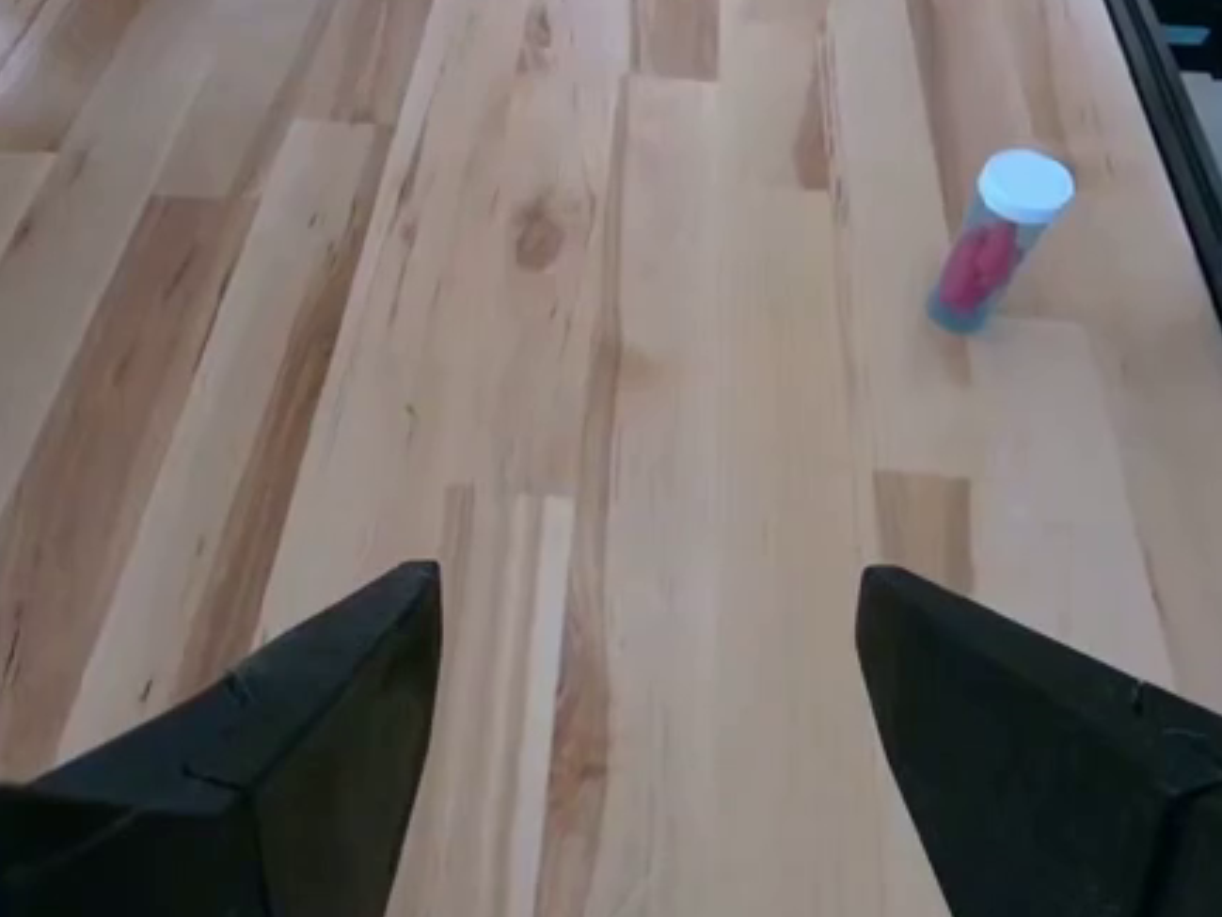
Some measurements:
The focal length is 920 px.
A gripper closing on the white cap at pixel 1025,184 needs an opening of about 2.5 cm.
